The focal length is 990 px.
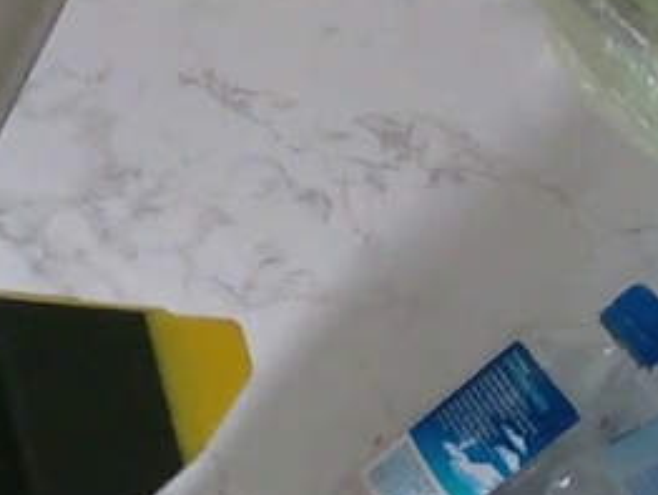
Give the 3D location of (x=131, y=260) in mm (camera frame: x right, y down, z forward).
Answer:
(-121, 7, 603)

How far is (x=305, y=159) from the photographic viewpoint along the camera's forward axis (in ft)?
1.87

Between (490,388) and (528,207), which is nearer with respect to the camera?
(490,388)

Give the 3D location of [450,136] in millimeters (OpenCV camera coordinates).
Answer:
(64, -60, 530)

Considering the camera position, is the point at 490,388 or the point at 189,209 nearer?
the point at 490,388

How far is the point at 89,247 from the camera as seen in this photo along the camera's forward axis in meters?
0.62

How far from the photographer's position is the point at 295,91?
1.932 feet

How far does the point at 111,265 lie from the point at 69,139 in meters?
0.11

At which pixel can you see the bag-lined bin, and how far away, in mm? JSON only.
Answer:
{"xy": [591, 48], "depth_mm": 200}

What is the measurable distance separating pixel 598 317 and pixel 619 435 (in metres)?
0.07

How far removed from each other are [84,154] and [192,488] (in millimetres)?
240

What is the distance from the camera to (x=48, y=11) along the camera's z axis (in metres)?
0.73

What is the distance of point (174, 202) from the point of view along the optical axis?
0.60 metres

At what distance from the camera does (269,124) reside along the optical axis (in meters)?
0.59

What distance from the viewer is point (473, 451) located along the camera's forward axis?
41.6cm

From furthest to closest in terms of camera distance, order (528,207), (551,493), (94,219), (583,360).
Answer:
(94,219) > (528,207) > (583,360) > (551,493)

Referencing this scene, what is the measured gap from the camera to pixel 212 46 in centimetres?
63.2

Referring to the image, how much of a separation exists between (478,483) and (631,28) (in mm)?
260
